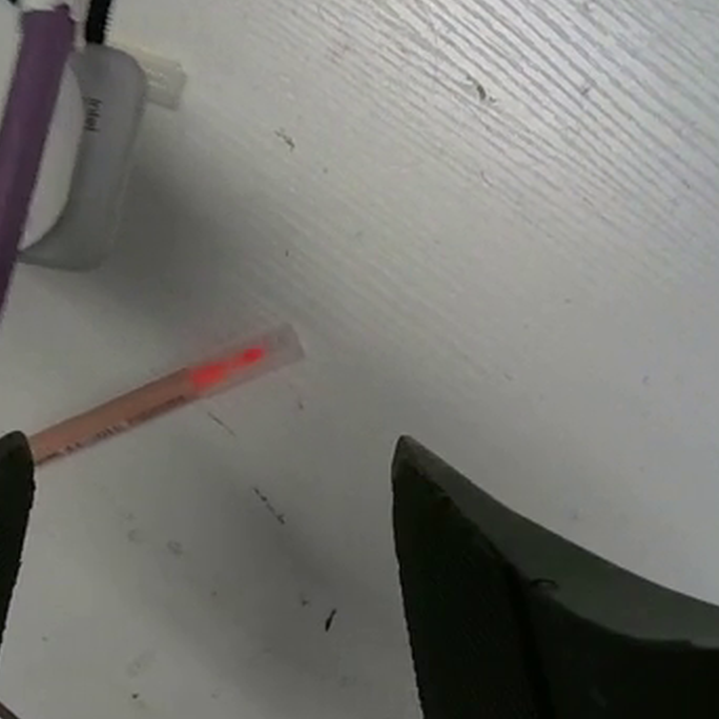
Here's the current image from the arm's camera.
(1) How far ahead along the tool axis is the orange-tipped highlighter at pixel x=274, y=350 from the TCP?
Solution: 99 mm
(2) teleop check: sideways distance from claw to the orange-tipped highlighter at pixel x=274, y=350?
Solution: Right by 16 mm
